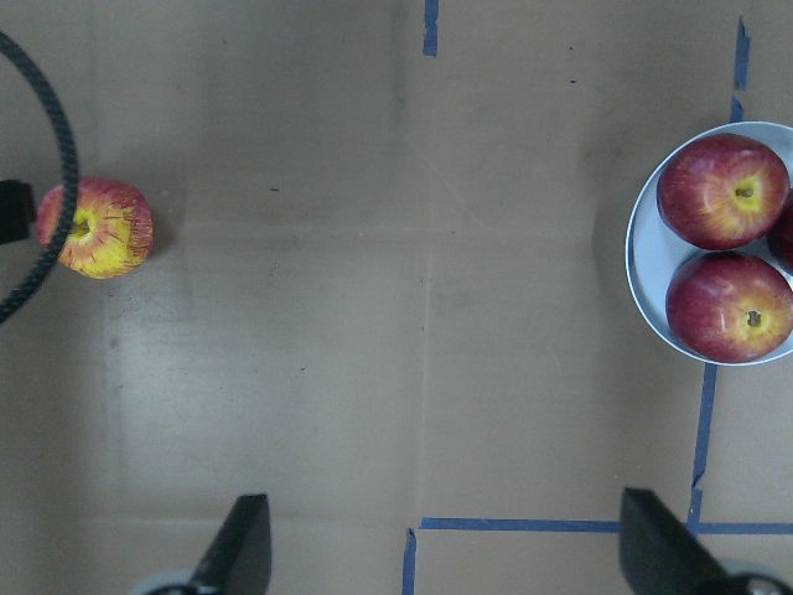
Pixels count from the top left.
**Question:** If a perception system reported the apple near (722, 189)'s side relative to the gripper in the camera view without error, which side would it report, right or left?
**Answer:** right

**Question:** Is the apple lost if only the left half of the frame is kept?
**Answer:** yes

